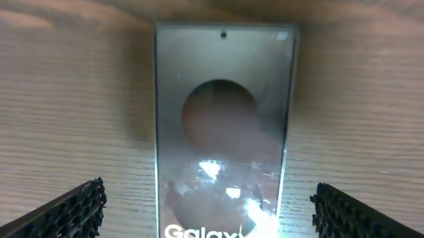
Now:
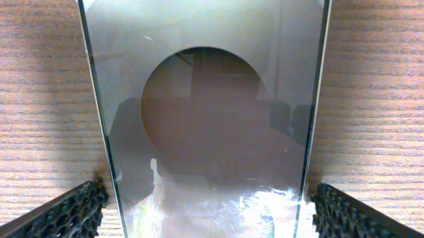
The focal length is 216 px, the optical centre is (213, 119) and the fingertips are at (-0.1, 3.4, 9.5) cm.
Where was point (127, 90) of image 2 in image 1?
[175, 102]
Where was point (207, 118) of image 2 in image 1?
[220, 124]
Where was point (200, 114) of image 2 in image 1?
[216, 120]
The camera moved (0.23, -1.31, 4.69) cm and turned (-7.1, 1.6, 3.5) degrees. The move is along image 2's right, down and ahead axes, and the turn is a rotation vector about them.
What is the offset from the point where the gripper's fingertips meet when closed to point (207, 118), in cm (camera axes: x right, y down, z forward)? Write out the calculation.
Same point in image 1: (220, 124)
Lens distortion: small
Corrected for the turn = (220, 124) rotated by (7.1, -1.6, -3.5) degrees = (213, 97)
Parallax in y = 97 - 118 = -21 px
Pixels from centre = 97 - 119 = -22 px
Depth = (focal length * move down - pixels from centre * move ahead) / parallax = (216 * (-1.31) - (-22) * 4.69) / (-21) = (-282.96 - (-103.18)) / (-21) = -179.78 / (-21) = 8.6 cm
Right of the camera = (x - centre x) * depth / focal length = (207 - 213) * 8.6 / 216 = -0.2 cm
Down from the camera = (y - centre y) * depth / focal length = (118 - 119) * 8.6 / 216 = 0.0 cm
Offset = (right, down, depth) - fingertips = (-0.2, 0.0, 8.6) - (-0.1, 3.4, 9.5) = (-0.1, -3.4, -0.9) cm
Between the fingers? no
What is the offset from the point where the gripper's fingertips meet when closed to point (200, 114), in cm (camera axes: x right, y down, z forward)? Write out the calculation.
Same point in image 1: (216, 120)
Lens distortion: small
Corrected for the turn = (216, 120) rotated by (7.1, -1.6, -3.5) degrees = (209, 93)
Parallax in y = 93 - 114 = -21 px
Pixels from centre = 93 - 119 = -26 px
Depth = (focal length * move down - pixels from centre * move ahead) / parallax = (216 * (-1.31) - (-26) * 4.69) / (-21) = (-282.96 - (-121.94)) / (-21) = -161.02 / (-21) = 7.7 cm
Right of the camera = (x - centre x) * depth / focal length = (200 - 213) * 7.7 / 216 = -0.5 cm
Down from the camera = (y - centre y) * depth / focal length = (114 - 119) * 7.7 / 216 = -0.2 cm
Offset = (right, down, depth) - fingertips = (-0.5, -0.2, 7.7) - (-0.1, 3.4, 9.5) = (-0.4, -3.6, -1.8) cm
Between the fingers? no
